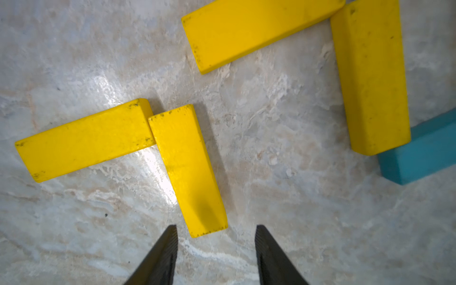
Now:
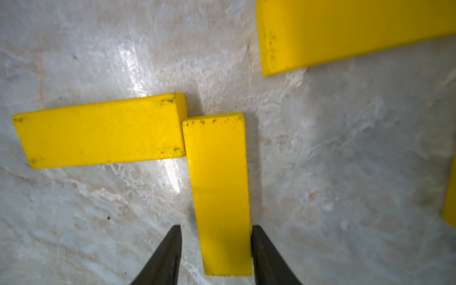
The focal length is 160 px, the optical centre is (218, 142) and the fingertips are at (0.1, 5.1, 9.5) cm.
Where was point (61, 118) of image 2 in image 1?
[55, 135]
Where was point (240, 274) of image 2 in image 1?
[218, 228]
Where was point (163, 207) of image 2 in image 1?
[150, 193]
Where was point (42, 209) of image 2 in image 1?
[47, 222]
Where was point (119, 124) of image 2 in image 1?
[101, 130]
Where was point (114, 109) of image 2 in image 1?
[95, 120]
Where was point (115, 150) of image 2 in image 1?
[101, 150]
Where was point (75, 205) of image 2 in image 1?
[76, 211]
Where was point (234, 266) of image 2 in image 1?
[212, 223]
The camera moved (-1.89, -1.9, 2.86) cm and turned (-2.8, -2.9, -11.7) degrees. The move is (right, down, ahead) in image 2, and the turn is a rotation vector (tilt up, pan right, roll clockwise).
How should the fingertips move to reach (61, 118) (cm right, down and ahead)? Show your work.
In image 1: (55, 135)
Lens distortion: small
Corrected for the turn = (55, 135) rotated by (2.8, 2.9, 11.7) degrees = (75, 97)
Shift in y = 97 - 118 = -21 px
Pixels from centre = 97 - 142 = -45 px
Depth = (focal length × move down - pixels from centre × move ahead) / shift = (160 × (-1.9) - (-45) × 2.86) / (-21) = (-304 - (-128.7)) / (-21) = -175.3 / (-21) = 8.3 cm
Right of the camera = (x - centre x) × depth / focal length = (61 - 218) × 8.3 / 160 = -8.1 cm
Down from the camera = (y - centre y) × depth / focal length = (118 - 142) × 8.3 / 160 = -1.2 cm
From the fingertips = (right, down, depth) - fingertips = (-8.1, -1.2, 8.3) - (0.1, 5.1, 9.5) = (-8.2, -6.3, -1.2) cm
Would closing now pinch that exact spot? no
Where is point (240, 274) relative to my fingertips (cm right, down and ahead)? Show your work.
In image 1: (218, 228)
Lens distortion: small
Corrected for the turn = (218, 228) rotated by (2.8, 2.9, 11.7) degrees = (210, 217)
Shift in y = 217 - 274 = -57 px
Pixels from centre = 217 - 142 = 75 px
Depth = (focal length × move down - pixels from centre × move ahead) / shift = (160 × (-1.9) - 75 × 2.86) / (-57) = (-304 - 214.5) / (-57) = -518.5 / (-57) = 9.1 cm
Right of the camera ≈ 1.3 cm
Down from the camera ≈ 7.0 cm
From the fingertips = (right, down, depth) - fingertips = (1.3, 7.0, 9.1) - (0.1, 5.1, 9.5) = (1.2, 1.9, -0.4) cm
Would closing now pinch that exact spot? maybe
